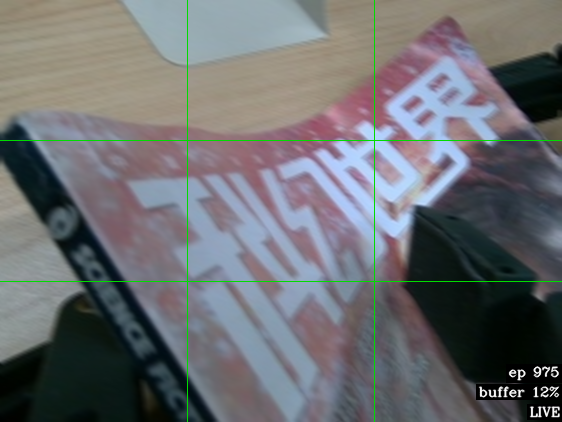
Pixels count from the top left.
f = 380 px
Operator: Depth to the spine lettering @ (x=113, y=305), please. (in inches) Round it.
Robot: Approx. 2 inches
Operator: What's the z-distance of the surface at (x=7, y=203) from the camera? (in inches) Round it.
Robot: Approx. 4 inches
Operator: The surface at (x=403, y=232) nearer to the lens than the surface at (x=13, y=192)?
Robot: No
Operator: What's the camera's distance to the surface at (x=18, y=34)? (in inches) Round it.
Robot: Approx. 5 inches
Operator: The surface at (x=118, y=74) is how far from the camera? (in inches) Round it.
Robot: Approx. 5 inches
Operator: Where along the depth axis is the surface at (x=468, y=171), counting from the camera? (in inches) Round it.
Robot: Approx. 6 inches
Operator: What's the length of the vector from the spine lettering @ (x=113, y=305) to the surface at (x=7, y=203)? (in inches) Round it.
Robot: Approx. 3 inches
